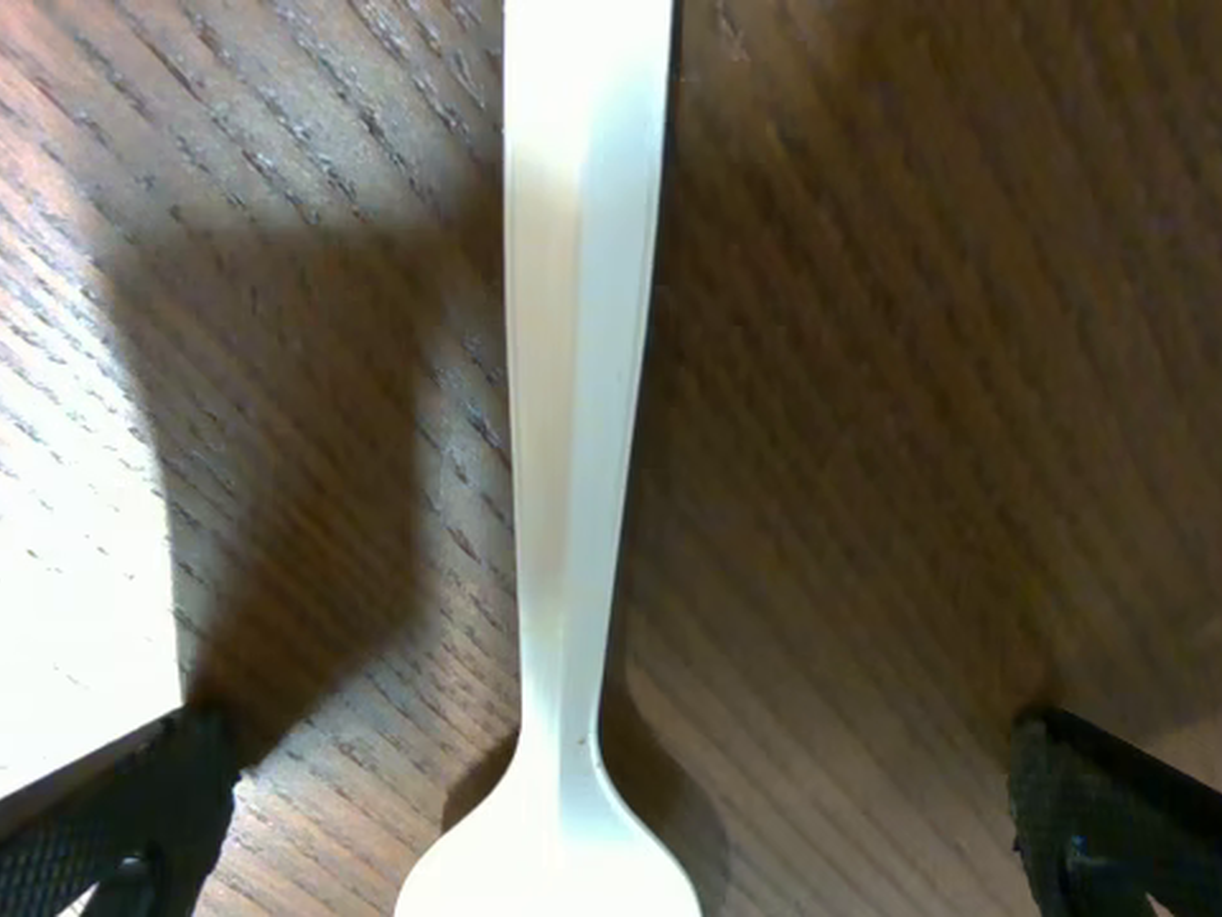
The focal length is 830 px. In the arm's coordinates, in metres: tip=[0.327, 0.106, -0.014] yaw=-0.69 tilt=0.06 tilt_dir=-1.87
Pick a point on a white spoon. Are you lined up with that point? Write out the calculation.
White spoon: at (548, 852)
Spot straight below the gripper: (601, 752)
Error right in the image ≈ -0.007 m
Error up in the image ≈ -0.012 m
Image right, in the arm's axes = (cos(yaw), sin(yaw)) = (cos(-0.69), sin(-0.69)) = (0.771, -0.637)
Image up, in the arm's axes = (-sin(yaw), cos(yaw)) = (0.637, 0.771)
Move = error right · image right + error up · image up = -0.007 · (0.771, -0.637) + (-0.012) · (0.637, 0.771) = (-0.013, -0.005) m
Goal = tip + move = (0.327, 0.106) + (-0.013, -0.005) = (0.314, 0.101) m
Length of the move = √((-0.013)² + (-0.005)²) = 0.014 m
Lined up (within 0.02 m)? 0.014 < 0.02, so yes
